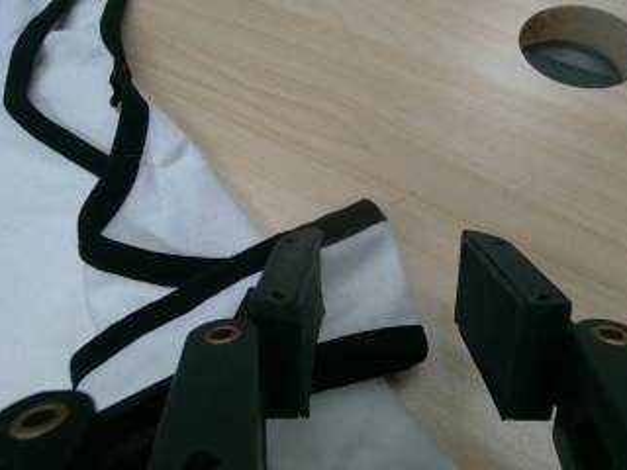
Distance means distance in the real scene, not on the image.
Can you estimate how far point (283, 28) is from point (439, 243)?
0.125 m
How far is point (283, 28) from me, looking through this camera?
0.194 m
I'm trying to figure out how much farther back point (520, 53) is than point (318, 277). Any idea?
0.078 m
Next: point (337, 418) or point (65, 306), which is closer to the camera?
point (337, 418)
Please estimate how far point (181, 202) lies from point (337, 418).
0.091 m
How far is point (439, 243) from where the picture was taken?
0.137 m
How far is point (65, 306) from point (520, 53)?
0.193 m
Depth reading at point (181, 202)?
0.154 m
